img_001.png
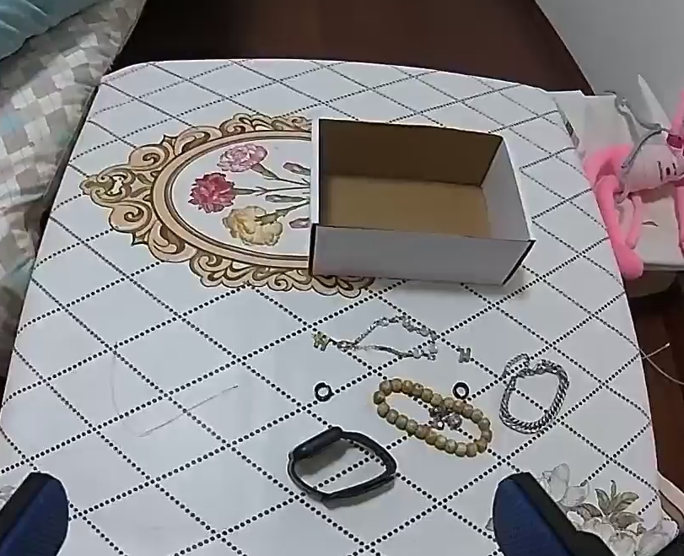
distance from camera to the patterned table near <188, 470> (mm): 346
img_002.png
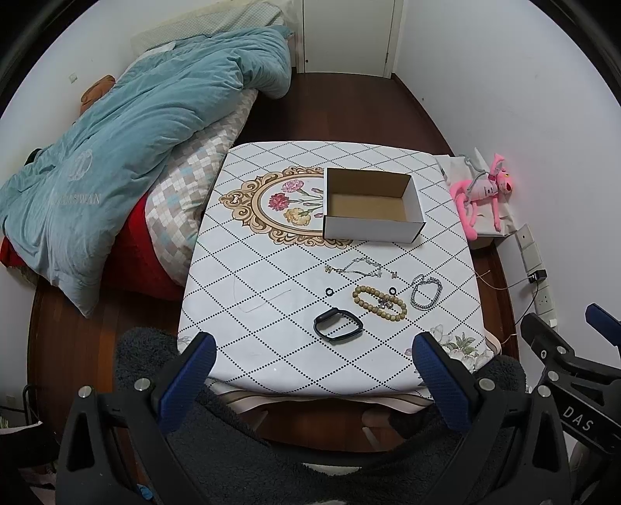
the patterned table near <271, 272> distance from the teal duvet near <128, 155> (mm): 412
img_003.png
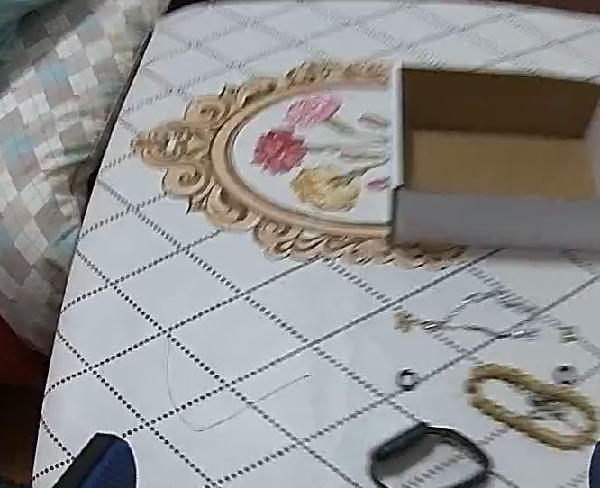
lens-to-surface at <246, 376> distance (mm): 367
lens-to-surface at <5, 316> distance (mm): 501
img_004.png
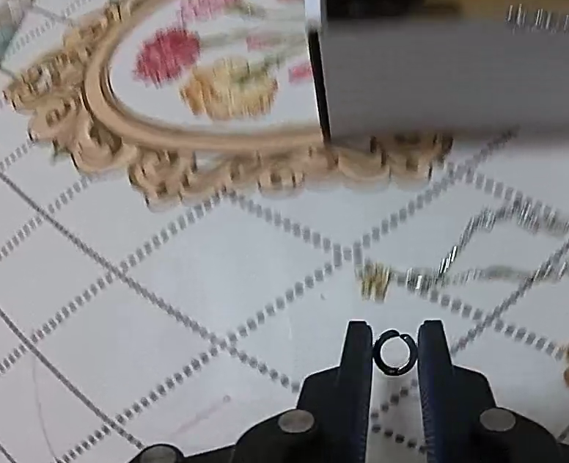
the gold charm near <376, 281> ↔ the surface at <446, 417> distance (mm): 103
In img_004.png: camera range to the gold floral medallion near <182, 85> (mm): 237
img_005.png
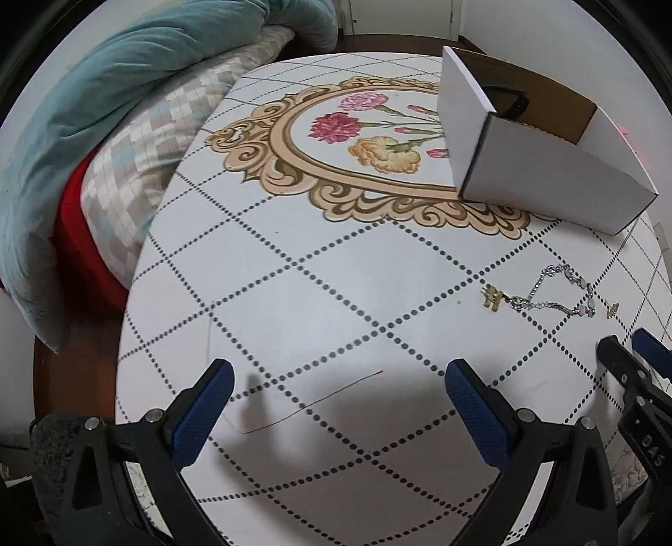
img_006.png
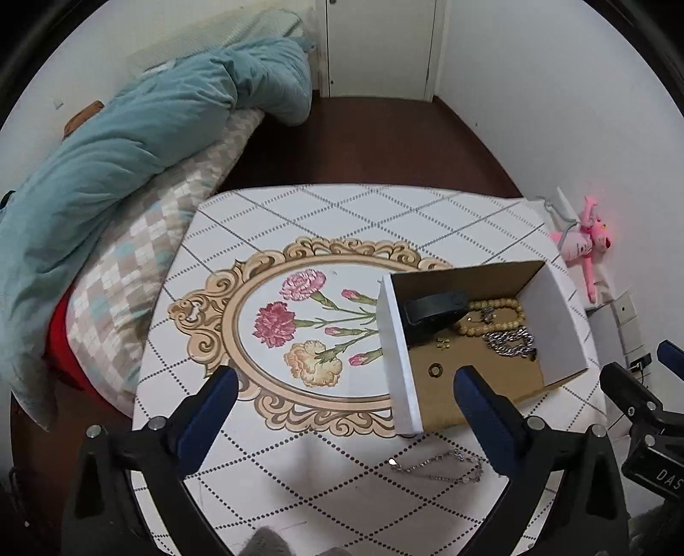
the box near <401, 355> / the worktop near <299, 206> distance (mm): 256
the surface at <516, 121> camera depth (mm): 838
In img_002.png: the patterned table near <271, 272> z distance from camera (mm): 414
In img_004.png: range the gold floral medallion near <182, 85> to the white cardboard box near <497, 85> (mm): 164
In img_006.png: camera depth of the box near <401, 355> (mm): 165
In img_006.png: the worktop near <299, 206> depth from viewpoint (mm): 340
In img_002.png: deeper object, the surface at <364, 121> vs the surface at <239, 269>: surface at <364, 121>
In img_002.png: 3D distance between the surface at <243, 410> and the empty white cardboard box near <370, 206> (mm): 467
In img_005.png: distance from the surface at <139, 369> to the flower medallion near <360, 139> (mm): 243
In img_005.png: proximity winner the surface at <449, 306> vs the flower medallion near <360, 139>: surface at <449, 306>
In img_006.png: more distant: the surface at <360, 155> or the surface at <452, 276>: surface at <360, 155>
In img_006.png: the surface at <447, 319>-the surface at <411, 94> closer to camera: surface at <447, 319>
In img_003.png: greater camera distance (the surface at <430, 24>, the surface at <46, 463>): surface at <430, 24>
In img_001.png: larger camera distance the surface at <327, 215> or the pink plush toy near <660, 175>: pink plush toy near <660, 175>
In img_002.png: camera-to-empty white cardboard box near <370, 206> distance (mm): 474
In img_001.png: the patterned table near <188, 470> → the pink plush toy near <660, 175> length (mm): 954
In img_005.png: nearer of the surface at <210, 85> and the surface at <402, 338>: surface at <402, 338>
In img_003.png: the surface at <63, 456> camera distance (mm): 349
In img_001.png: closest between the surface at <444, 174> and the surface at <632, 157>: surface at <444, 174>
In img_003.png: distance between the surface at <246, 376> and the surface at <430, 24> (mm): 393
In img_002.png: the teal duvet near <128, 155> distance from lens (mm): 357
